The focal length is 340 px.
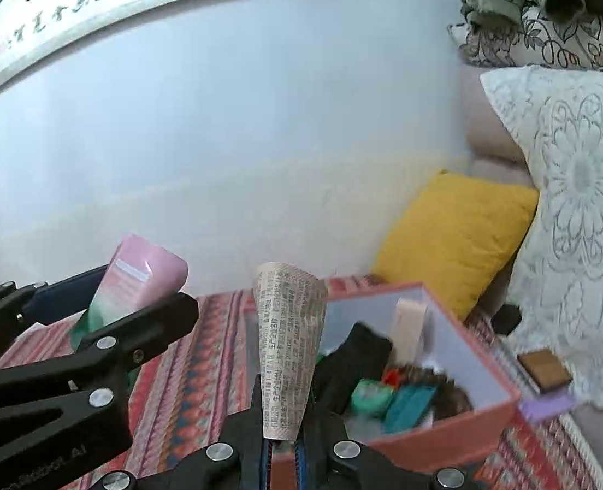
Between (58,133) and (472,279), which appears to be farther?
(58,133)

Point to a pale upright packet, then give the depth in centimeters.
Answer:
(410, 324), 52.3 centimeters

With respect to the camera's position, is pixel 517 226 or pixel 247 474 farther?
pixel 517 226

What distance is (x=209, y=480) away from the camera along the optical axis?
6.0 centimetres

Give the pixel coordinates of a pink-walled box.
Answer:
[443,433]

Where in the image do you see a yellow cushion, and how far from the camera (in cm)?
(459,236), 66.4 cm

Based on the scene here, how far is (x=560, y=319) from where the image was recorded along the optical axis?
1.537 ft

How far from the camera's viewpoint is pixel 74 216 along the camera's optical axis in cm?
81.6

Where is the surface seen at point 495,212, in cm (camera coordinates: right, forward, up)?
(40.2, 61.7, 8.1)

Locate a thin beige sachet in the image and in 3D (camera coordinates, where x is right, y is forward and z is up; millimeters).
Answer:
(287,351), at (-4, 93, -30)

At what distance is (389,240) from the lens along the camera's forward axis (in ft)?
2.872

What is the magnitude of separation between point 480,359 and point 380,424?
17.0 centimetres

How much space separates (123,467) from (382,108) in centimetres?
95.6

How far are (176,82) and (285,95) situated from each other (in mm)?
279

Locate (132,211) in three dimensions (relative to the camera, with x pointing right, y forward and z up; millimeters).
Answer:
(-454, 837, 104)

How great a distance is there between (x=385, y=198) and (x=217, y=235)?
0.464m

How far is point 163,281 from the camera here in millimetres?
139

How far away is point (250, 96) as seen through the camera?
0.785 meters

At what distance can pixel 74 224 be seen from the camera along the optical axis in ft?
2.700

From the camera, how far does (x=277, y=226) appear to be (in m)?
0.894

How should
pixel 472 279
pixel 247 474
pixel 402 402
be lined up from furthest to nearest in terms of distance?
pixel 472 279, pixel 402 402, pixel 247 474

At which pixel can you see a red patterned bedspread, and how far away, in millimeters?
(191, 395), 532 millimeters
